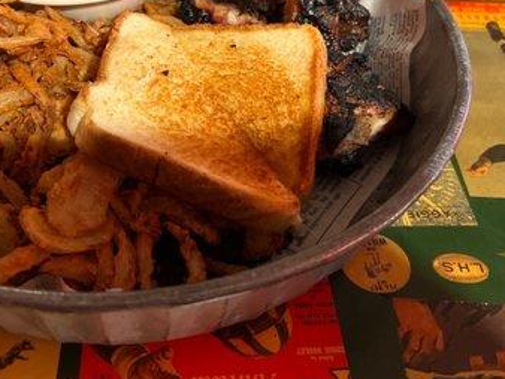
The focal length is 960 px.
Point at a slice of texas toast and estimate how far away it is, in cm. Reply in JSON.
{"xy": [209, 115], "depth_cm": 47.1}
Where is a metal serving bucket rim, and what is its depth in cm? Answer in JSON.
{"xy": [171, 293], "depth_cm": 36.9}
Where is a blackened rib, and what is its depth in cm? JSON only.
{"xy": [347, 67], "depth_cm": 50.8}
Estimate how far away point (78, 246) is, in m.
0.422
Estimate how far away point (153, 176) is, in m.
0.446
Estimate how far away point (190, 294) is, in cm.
36.8
